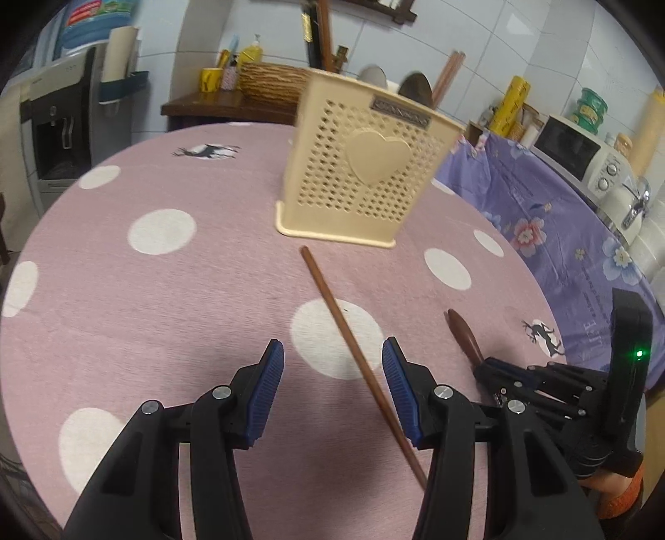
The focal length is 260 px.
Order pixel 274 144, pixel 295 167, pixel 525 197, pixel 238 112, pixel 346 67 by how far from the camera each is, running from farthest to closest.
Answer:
pixel 346 67, pixel 525 197, pixel 238 112, pixel 274 144, pixel 295 167

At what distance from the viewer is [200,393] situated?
12.4 cm

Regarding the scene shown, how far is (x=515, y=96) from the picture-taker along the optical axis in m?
0.710

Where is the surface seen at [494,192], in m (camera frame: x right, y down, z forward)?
(0.664, -0.355, 0.852)

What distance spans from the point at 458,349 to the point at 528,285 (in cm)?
27.1

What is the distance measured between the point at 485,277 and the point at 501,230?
672 mm

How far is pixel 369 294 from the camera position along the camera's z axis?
221mm

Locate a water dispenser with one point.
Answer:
(62,125)

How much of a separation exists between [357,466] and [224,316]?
132 mm

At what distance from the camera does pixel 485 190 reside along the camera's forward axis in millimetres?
850

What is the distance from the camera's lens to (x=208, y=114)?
1.898 ft

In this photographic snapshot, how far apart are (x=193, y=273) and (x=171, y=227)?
6.9cm

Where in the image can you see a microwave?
(582,154)

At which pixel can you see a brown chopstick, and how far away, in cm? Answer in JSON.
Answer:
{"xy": [358, 353], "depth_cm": 17.4}

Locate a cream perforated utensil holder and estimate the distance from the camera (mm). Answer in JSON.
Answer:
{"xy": [366, 166], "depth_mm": 198}

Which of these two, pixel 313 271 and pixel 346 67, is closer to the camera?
pixel 313 271

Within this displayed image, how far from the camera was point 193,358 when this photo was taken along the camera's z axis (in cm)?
13.8

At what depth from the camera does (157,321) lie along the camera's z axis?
0.144 metres

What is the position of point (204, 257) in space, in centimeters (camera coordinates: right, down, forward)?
(-10.8, -1.8, 19.4)

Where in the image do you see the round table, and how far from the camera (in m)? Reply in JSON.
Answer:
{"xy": [166, 312], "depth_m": 0.151}

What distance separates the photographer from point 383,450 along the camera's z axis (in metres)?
0.132

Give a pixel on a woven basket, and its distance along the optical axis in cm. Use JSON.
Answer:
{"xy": [274, 83], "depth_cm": 57.4}

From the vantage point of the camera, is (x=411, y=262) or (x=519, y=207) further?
(x=519, y=207)
